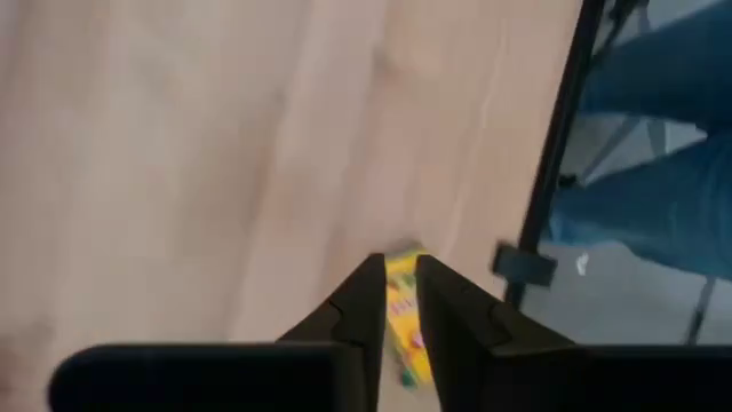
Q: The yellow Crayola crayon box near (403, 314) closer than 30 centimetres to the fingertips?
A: yes
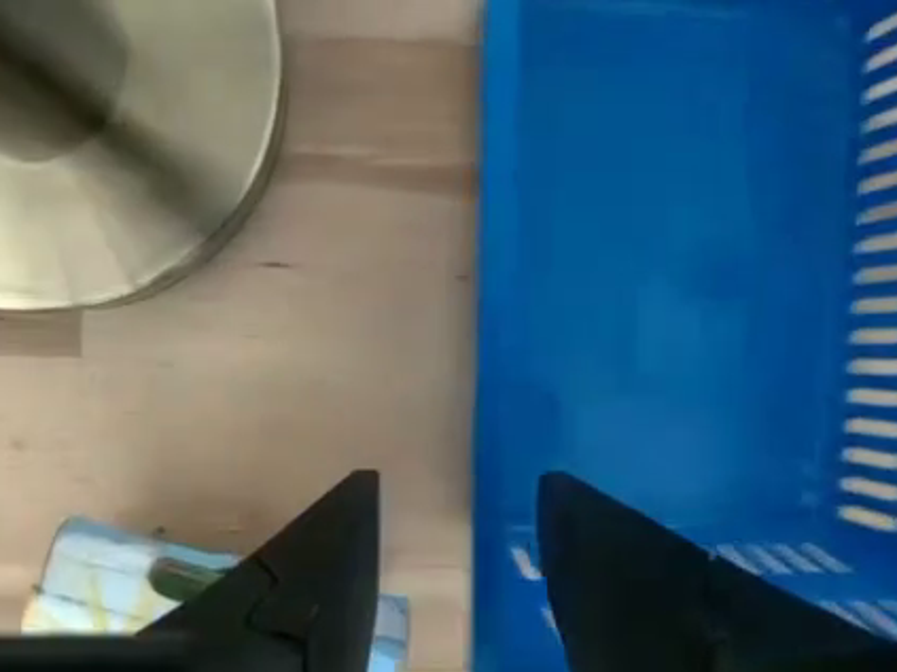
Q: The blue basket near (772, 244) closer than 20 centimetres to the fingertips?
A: yes
